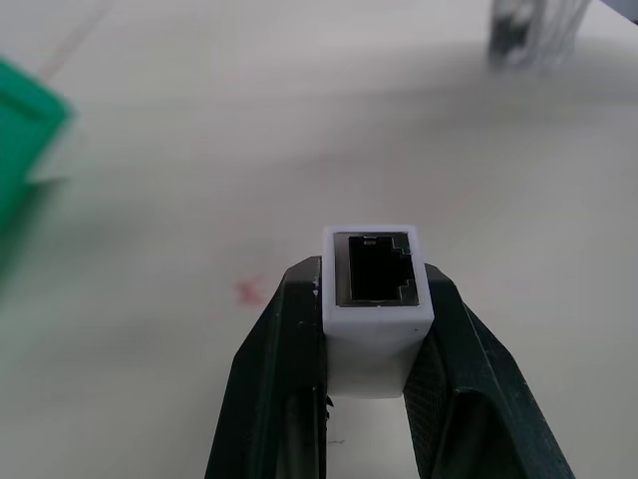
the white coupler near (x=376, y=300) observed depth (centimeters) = 7
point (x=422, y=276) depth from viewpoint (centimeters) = 7
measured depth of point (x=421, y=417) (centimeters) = 7
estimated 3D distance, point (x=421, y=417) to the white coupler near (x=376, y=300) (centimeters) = 2
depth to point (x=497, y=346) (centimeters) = 7
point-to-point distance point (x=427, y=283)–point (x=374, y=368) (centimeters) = 2
